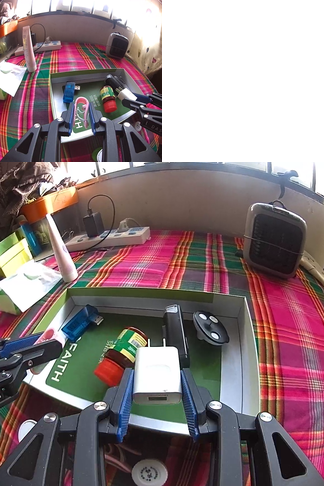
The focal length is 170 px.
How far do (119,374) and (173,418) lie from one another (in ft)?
0.201

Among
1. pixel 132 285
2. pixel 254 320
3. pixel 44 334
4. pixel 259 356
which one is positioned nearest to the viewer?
pixel 44 334

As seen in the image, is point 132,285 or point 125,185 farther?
point 125,185

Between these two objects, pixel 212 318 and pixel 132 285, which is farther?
pixel 132 285

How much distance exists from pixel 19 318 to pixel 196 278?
0.336 m

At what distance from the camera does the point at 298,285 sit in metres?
0.255

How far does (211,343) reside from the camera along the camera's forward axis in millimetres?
164

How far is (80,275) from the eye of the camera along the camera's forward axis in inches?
12.17

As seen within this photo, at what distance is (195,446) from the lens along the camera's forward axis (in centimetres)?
11.4

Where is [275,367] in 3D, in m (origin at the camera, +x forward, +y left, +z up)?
(0.155, -0.127, -0.047)

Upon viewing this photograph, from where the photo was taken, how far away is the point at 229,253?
33.7 centimetres

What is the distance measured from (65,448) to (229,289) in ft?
0.877

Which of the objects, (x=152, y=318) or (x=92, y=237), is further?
(x=92, y=237)

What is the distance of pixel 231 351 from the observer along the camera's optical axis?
172 mm

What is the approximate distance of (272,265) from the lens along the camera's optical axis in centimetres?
25.5

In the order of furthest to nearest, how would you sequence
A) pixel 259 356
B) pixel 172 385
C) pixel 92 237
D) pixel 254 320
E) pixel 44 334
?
pixel 92 237, pixel 254 320, pixel 259 356, pixel 44 334, pixel 172 385

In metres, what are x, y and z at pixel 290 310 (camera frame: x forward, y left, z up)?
(0.212, -0.203, 0.024)

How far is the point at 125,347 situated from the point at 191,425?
3.63 inches

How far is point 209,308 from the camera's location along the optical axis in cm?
19.9

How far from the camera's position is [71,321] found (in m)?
0.200

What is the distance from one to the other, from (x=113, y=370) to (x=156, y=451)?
8.1 cm

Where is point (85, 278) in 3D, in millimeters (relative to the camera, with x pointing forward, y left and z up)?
(296, 145, 89)

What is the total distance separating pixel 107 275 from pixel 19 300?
0.178 metres
